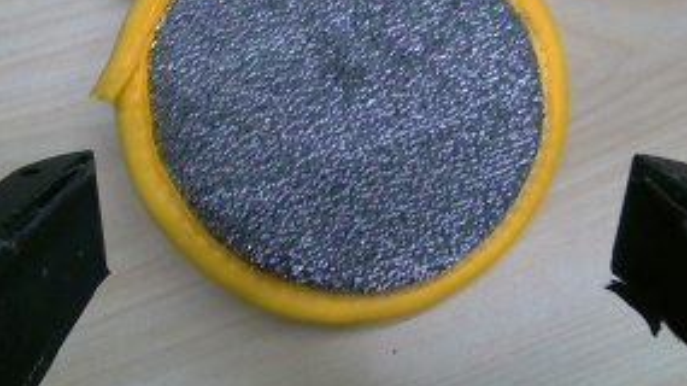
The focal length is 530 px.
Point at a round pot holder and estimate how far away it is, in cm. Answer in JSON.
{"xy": [333, 78], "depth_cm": 14.0}
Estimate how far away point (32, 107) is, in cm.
16.5
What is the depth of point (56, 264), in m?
0.074
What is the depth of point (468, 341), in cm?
16.2
